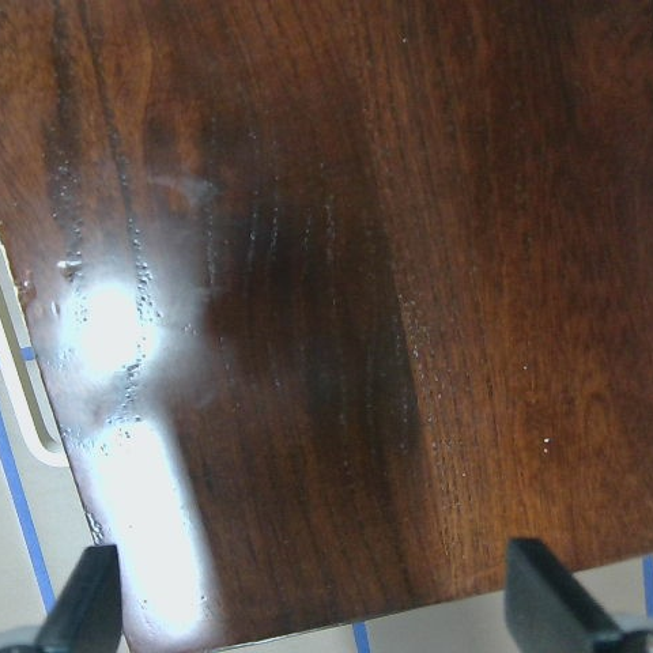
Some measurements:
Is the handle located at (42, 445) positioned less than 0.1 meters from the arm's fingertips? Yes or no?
No
